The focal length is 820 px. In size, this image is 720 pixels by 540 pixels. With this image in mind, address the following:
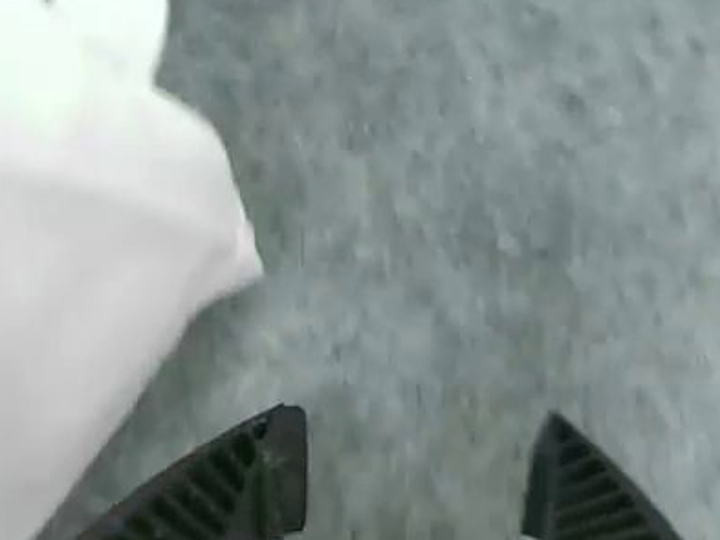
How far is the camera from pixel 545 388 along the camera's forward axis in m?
0.16

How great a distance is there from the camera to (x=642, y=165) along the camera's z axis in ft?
0.55

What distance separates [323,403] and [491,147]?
0.06 meters

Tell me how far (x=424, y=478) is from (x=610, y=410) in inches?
1.66

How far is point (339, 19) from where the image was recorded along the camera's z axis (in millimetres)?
145

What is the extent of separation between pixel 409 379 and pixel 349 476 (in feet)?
0.07

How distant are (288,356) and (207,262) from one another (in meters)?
0.02

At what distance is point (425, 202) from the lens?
0.15m

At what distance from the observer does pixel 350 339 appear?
0.15 m

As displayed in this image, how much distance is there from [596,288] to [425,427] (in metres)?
0.04

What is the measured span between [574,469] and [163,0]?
96 millimetres

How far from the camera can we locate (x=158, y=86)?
0.445 feet

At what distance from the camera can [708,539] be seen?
17.6 cm

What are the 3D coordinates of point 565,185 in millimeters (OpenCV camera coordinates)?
(40, -16, 161)

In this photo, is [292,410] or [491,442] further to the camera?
[491,442]

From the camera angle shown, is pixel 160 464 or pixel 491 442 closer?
pixel 160 464

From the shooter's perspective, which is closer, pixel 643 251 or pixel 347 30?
pixel 347 30

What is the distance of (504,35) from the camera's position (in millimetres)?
156

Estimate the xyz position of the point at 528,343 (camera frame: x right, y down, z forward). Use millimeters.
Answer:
(33, 14, 160)

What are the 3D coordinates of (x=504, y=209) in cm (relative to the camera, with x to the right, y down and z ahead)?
(2.7, -1.1, 15.7)

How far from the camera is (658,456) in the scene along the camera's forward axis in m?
0.17
